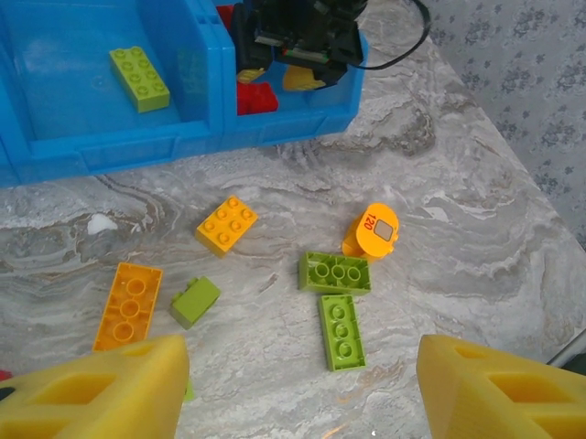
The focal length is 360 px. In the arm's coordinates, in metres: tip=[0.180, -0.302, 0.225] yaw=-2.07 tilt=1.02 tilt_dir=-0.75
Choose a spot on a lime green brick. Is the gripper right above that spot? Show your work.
Lime green brick: pixel (135, 72)
Where the gripper would land: (195, 401)
Gap right in the picture ≈ -0.102 m
Gap up in the picture ≈ 0.279 m
Picture right, in the arm's axes = (cos(yaw), sin(yaw)) = (cos(-2.07), sin(-2.07)) = (-0.479, -0.878)
Picture up, in the arm's axes = (-sin(yaw), cos(yaw)) = (0.878, -0.479)
Move = gap right × picture right + gap up × picture up = -0.102 × (-0.479, -0.878) + 0.279 × (0.878, -0.479) = (0.294, -0.044) m
New position = tip + move = (0.180, -0.302) + (0.294, -0.044) = (0.474, -0.346) m
Length of the move = √(0.294² + (-0.044)²) = 0.297 m
Lined up (within 0.02 m)? 0.297 ≥ 0.02, so no
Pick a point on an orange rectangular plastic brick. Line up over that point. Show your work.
Orange rectangular plastic brick: pixel (124, 325)
Where the gripper would land: (195, 401)
Gap right in the picture ≈ -0.058 m
Gap up in the picture ≈ 0.045 m
Picture right, in the arm's axes = (cos(yaw), sin(yaw)) = (cos(-2.07), sin(-2.07)) = (-0.479, -0.878)
Picture up, in the arm's axes = (-sin(yaw), cos(yaw)) = (0.878, -0.479)
Move = gap right × picture right + gap up × picture up = -0.058 × (-0.479, -0.878) + 0.045 × (0.878, -0.479) = (0.067, 0.029) m
New position = tip + move = (0.180, -0.302) + (0.067, 0.029) = (0.247, -0.273) m
Length of the move = √(0.067² + 0.029²) = 0.073 m
Lined up already (within 0.02 m)? 0.073 ≥ 0.02, so no
